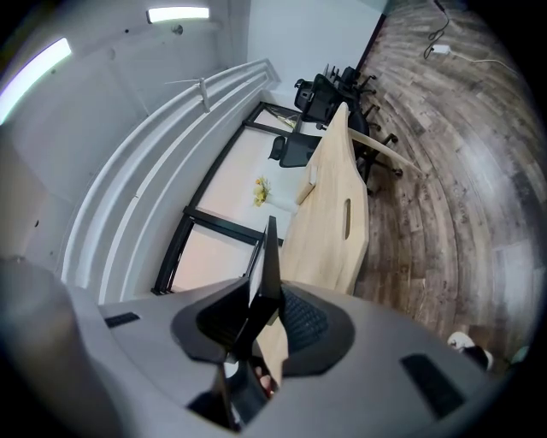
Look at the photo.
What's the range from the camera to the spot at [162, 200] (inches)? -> 39.3
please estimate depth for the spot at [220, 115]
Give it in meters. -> 1.450
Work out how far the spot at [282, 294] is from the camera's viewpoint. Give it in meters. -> 0.092
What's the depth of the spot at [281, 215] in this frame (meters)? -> 1.407
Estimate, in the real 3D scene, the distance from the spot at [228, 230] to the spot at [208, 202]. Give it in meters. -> 0.436
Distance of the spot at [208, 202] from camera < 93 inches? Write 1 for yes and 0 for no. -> 1
